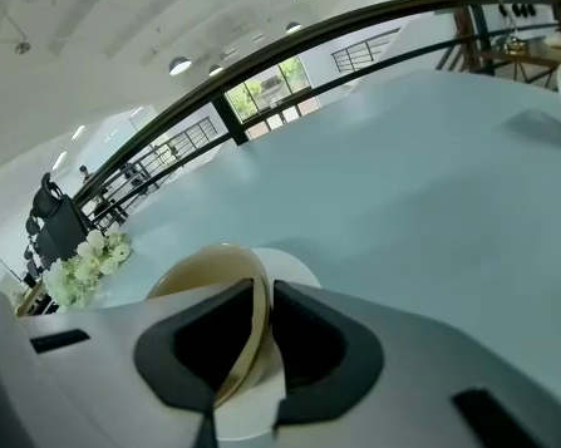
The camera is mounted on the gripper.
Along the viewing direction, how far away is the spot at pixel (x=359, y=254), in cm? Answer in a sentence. Seen from the camera, the spot at pixel (x=359, y=254) lies at a depth of 15.3 centimetres.
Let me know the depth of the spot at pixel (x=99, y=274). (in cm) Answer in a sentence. Relative to the camera, the spot at pixel (x=99, y=274) sits at a depth of 31.1 centimetres.
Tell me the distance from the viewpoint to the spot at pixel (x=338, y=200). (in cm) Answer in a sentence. The range from the camera to the spot at pixel (x=338, y=200) is 20.8 centimetres.
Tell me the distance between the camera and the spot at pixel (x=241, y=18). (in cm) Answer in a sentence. The camera sees the spot at pixel (x=241, y=18) at a depth of 317.0 centimetres.
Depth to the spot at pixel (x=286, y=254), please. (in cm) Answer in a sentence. The estimated depth of the spot at pixel (x=286, y=254) from the camera is 17.3 centimetres.
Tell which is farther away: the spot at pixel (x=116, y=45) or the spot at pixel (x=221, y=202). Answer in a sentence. Measured from the camera, the farther of the spot at pixel (x=116, y=45) and the spot at pixel (x=221, y=202) is the spot at pixel (x=116, y=45).
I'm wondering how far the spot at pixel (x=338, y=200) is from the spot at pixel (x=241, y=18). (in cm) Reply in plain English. Straight-line distance, the spot at pixel (x=241, y=18) to the spot at pixel (x=338, y=200): 623.7 centimetres.
